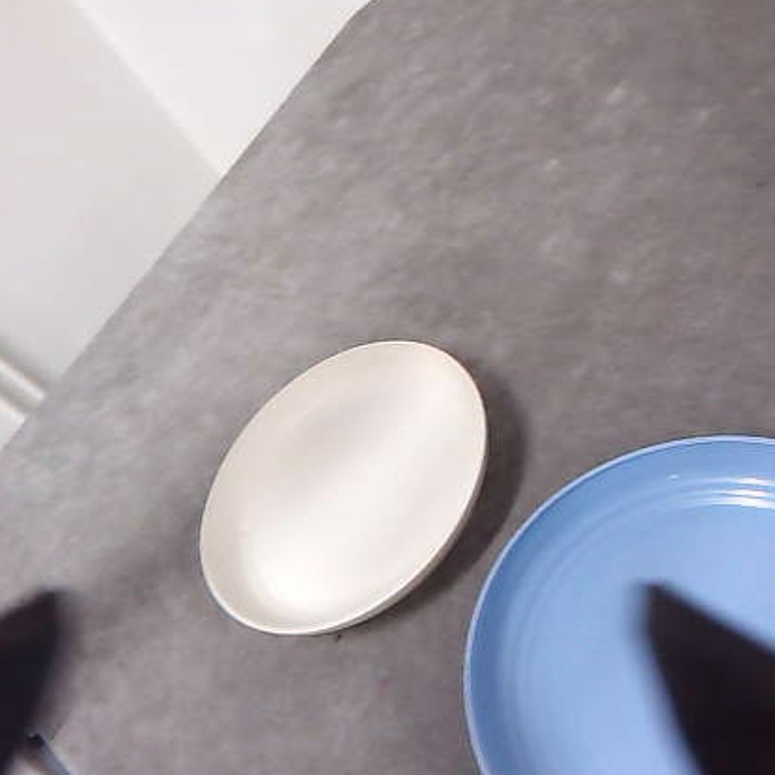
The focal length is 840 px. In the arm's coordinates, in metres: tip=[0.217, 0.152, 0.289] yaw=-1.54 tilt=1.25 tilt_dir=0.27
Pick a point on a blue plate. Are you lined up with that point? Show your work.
Blue plate: at (764, 570)
Spot straight below the gripper: below the image
Gap right in the image ≈ 0.039 m
Gap up in the image ≈ 0.138 m
Image right, in the arm's axes = (cos(yaw), sin(yaw)) = (cos(-1.54), sin(-1.54)) = (0.031, -1.000)
Image up, in the arm's axes = (-sin(yaw), cos(yaw)) = (1.000, 0.031)
Move = gap right × image right + gap up × image up = 0.039 × (0.031, -1.000) + 0.138 × (1.000, 0.031) = (0.139, -0.035) m
Goal = tip + move = (0.217, 0.152) + (0.139, -0.035) = (0.356, 0.117) m
Length of the move = √(0.139² + (-0.035)²) = 0.143 m
Lined up (within 0.02 m)? 0.143 ≥ 0.02, so no
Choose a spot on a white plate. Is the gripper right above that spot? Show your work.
White plate: at (344, 484)
Spot straight below the gripper: below the image
Gap right in the image ≈ -0.163 m
Gap up in the image ≈ 0.269 m
Image right, in the arm's axes = (cos(yaw), sin(yaw)) = (cos(-1.54), sin(-1.54)) = (0.031, -1.000)
Image up, in the arm's axes = (-sin(yaw), cos(yaw)) = (1.000, 0.031)
Move = gap right × image right + gap up × image up = -0.163 × (0.031, -1.000) + 0.269 × (1.000, 0.031) = (0.264, 0.171) m
Goal = tip + move = (0.217, 0.152) + (0.264, 0.171) = (0.481, 0.323) m
Length of the move = √(0.264² + 0.171²) = 0.315 m
Lined up (within 0.02 m)? 0.315 ≥ 0.02, so no
